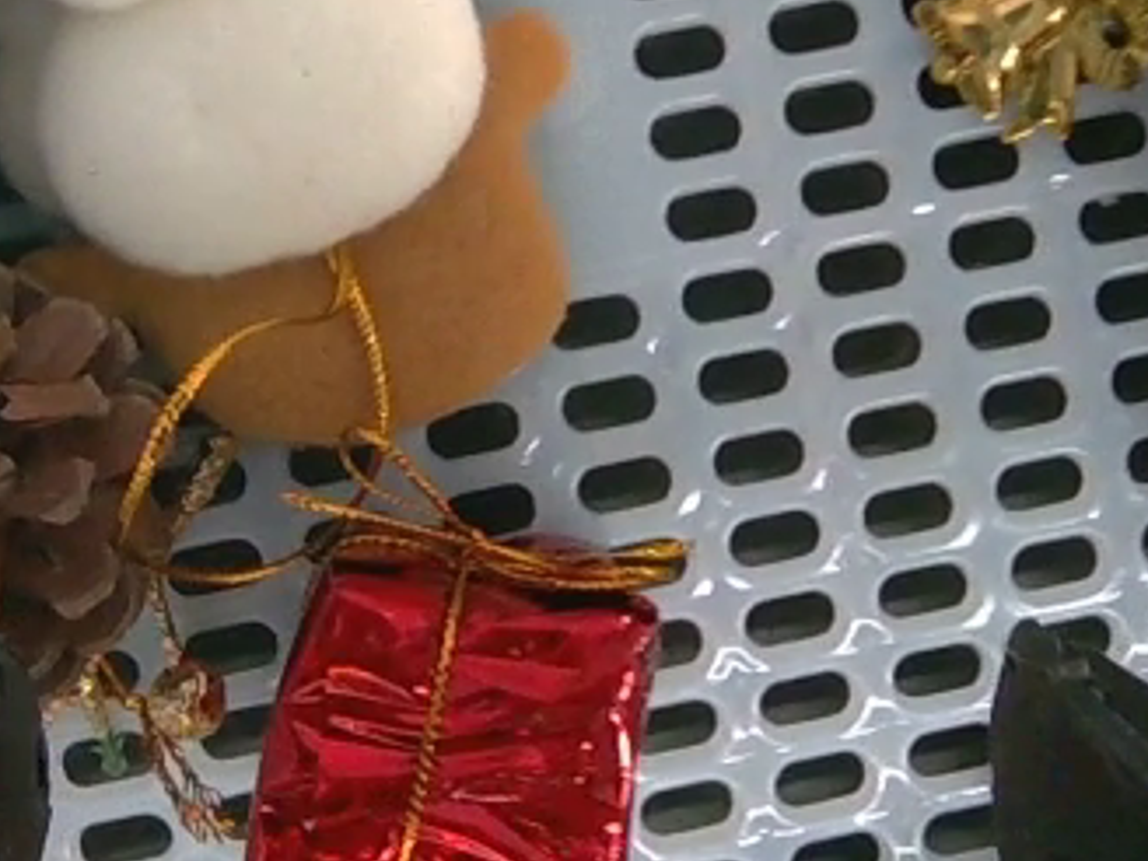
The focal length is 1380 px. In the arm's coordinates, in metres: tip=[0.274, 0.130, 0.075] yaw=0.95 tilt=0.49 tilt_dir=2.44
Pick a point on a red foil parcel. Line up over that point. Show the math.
Red foil parcel: at (449, 764)
Going straight down, the gripper lands at: (517, 624)
Offset right in the image ≈ -0.006 m
Offset up in the image ≈ -0.012 m
Image right, in the arm's axes = (cos(yaw), sin(yaw)) = (cos(0.95), sin(0.95)) = (0.582, 0.813)
Image up, in the arm's axes = (-sin(yaw), cos(yaw)) = (-0.813, 0.582)
Move = offset right × image right + offset up × image up = -0.006 × (0.582, 0.813) + (-0.012) × (-0.813, 0.582) = (0.006, -0.012) m
Target = tip + move = (0.274, 0.130) + (0.006, -0.012) = (0.280, 0.118) m
Distance to move = √(0.006² + (-0.012)²) = 0.013 m
Lined up to begin with (within 0.02 m)? 0.013 < 0.02, so yes
